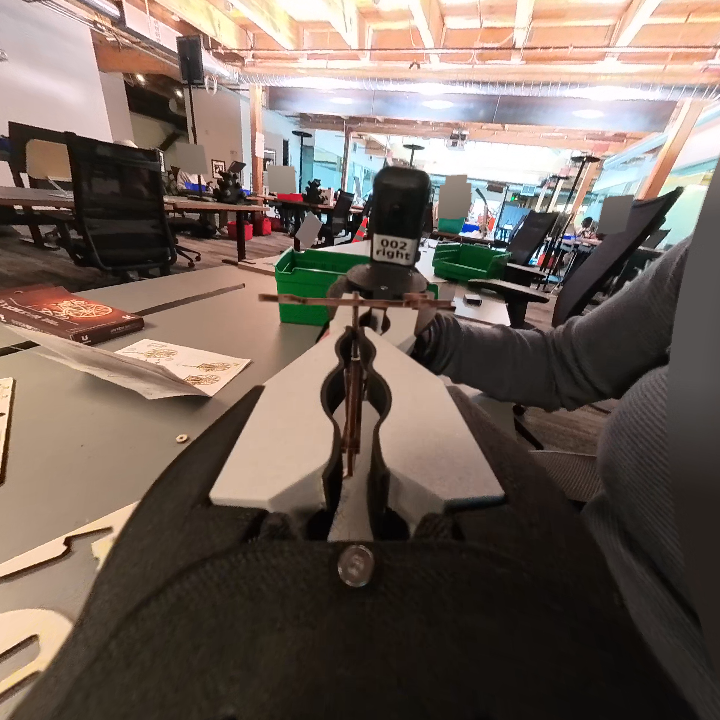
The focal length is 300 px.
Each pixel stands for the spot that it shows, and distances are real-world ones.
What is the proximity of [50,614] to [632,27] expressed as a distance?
6.178m

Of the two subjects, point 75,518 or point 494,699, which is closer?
point 494,699

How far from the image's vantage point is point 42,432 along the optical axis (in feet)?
0.863

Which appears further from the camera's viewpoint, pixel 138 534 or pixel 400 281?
pixel 400 281

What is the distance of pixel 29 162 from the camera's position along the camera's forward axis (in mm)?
1804

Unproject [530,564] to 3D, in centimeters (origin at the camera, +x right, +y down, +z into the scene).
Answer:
(3.0, 3.6, 5.4)

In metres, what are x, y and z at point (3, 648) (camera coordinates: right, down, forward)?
(-0.170, 0.137, 0.144)

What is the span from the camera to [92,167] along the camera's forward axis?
154.7cm

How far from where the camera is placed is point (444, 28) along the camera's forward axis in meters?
4.718

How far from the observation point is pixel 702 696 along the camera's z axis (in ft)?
0.533

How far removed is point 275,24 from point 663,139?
634.9 cm

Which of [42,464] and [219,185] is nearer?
[42,464]

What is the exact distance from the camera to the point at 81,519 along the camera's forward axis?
0.666ft

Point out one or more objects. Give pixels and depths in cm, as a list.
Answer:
- handlebar [354,302]: 15.8 cm
- green bin [308,288]: 51.3 cm

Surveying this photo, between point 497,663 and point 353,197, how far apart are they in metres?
5.230

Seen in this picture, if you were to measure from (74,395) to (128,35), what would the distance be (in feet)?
24.409

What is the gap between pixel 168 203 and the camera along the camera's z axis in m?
2.358

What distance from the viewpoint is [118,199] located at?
171.4 centimetres
